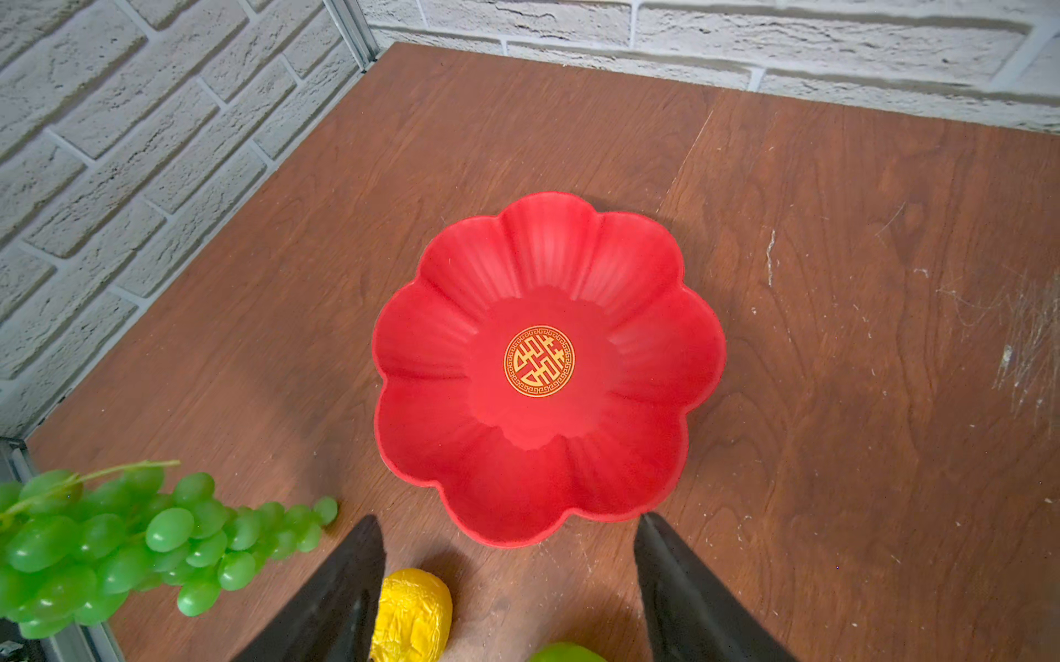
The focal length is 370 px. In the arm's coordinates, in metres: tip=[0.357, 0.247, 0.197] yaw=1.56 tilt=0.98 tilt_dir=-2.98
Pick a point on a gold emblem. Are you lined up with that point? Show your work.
Gold emblem: at (539, 357)
Spot straight below the gripper: (576, 533)
Gap right in the picture ≈ -0.020 m
Gap up in the picture ≈ 0.125 m
Picture right, in the arm's axes = (cos(yaw), sin(yaw)) = (cos(1.56), sin(1.56)) = (0.011, 1.000)
Picture up, in the arm's axes = (-sin(yaw), cos(yaw)) = (-1.000, 0.011)
Move = gap right × picture right + gap up × picture up = -0.020 × (0.011, 1.000) + 0.125 × (-1.000, 0.011) = (-0.125, -0.019) m
New position = tip + move = (0.357, 0.247) + (-0.125, -0.019) = (0.232, 0.228) m
Distance to move = √((-0.125)² + (-0.019)²) = 0.126 m
Lined up (within 0.02 m)? 0.126 ≥ 0.02, so no
